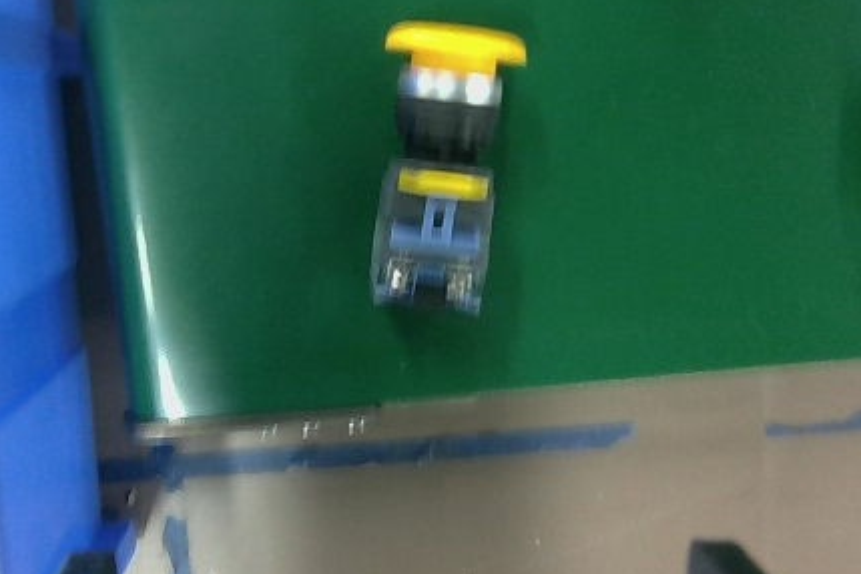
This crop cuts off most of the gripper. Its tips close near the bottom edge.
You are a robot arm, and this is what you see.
Relative to the jaws, the side-to-side position of the yellow button is 0.024 m right.
The forward distance from the fingertips along the gripper's pointing direction to the yellow button is 0.135 m.
For the arm to point straight at the yellow button, its up/down shift in the gripper's own frame is 0.059 m up.
